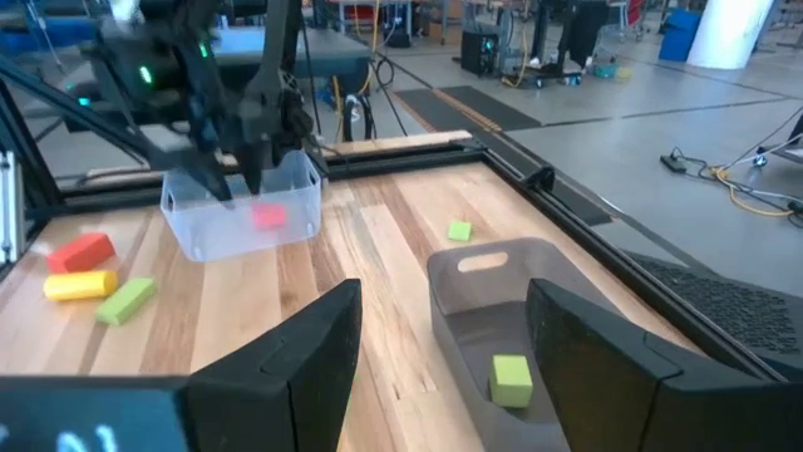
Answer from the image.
- the dark grey bin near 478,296 horizontal offset from tool tip: Right by 3 inches
- the dark grey bin vertical alignment error from the tool axis, hand camera: Down by 7 inches
- the green block near 511,381 left-right relation to gripper: Right
- tool tip to the green block near 511,381 along axis: 7 inches
- the dark grey bin forward separation from fingertips along the approach axis: 12 inches
- Cam view up-or-down from the tool axis for the green block near 511,381: Down
